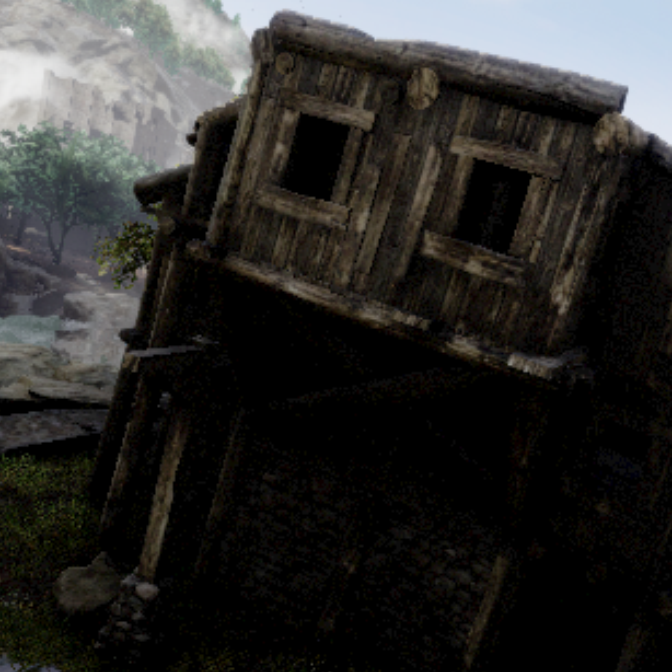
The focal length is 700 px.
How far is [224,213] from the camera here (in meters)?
9.70

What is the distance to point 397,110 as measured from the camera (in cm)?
871

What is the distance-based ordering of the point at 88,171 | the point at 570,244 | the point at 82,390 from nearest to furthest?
the point at 570,244 < the point at 82,390 < the point at 88,171

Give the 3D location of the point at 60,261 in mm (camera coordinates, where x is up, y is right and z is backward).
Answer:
(6150, -23940, -68978)

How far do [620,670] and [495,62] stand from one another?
8488 millimetres

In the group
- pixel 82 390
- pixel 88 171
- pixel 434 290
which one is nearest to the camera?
pixel 434 290

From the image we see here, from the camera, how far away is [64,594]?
11.5 meters

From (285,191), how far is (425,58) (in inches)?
90.5

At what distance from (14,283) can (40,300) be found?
237cm

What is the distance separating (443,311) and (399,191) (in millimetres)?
1538

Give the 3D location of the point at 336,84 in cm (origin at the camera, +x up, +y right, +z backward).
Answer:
(300, 9, -910)

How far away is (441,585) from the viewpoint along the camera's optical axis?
34.2 ft

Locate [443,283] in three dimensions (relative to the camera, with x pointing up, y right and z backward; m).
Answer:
(0.61, 1.32, -8.37)

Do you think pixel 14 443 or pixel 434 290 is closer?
pixel 434 290

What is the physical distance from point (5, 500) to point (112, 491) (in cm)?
436

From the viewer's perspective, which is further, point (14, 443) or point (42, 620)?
point (14, 443)

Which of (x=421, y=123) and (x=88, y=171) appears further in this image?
(x=88, y=171)

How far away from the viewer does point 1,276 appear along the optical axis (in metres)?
57.9

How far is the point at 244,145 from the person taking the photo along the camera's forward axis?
9.59m

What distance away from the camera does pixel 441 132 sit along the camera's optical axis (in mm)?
8457

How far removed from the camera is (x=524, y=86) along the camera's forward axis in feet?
26.1

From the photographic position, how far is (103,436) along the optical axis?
16.8 metres

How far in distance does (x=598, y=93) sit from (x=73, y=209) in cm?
6609
